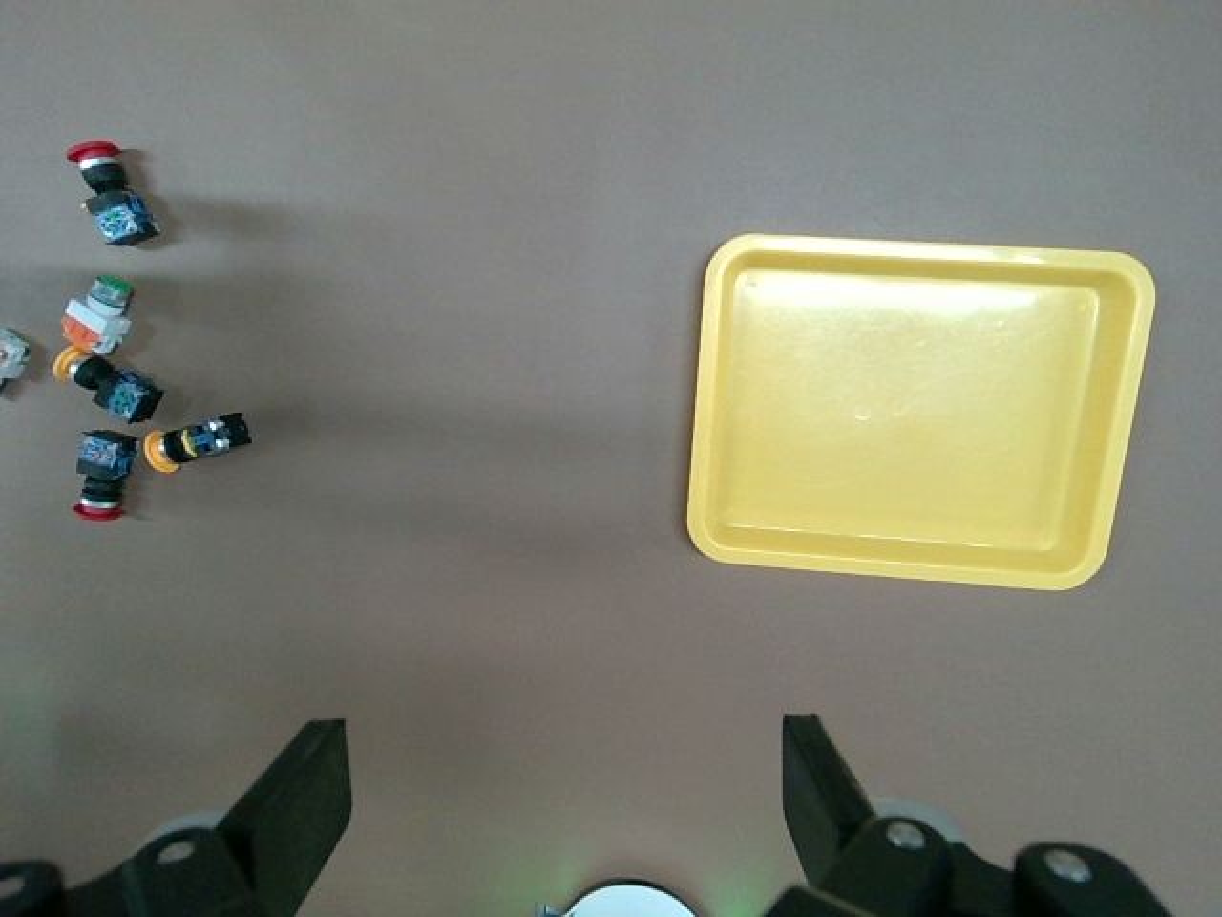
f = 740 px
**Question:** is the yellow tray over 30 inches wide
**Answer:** No

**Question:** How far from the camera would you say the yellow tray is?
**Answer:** 23.8 inches

